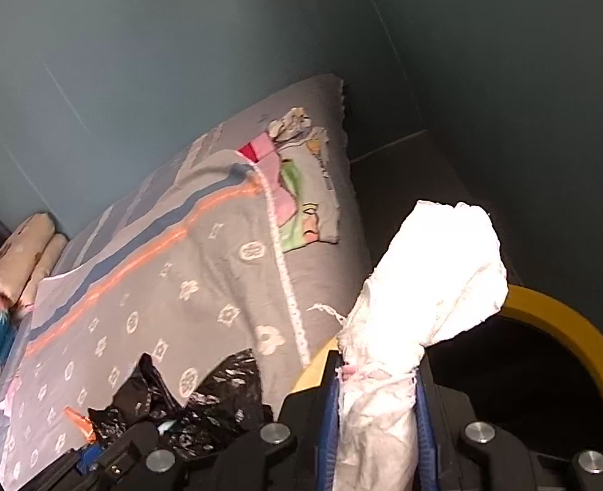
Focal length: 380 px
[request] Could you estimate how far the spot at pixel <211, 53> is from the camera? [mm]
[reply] 1472 mm
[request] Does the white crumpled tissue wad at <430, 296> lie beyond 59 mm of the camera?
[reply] yes
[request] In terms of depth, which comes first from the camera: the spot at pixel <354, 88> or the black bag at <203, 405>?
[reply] the black bag at <203, 405>
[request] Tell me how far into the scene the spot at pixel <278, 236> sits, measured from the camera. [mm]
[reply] 617 mm
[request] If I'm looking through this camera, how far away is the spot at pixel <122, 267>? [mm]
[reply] 916 mm
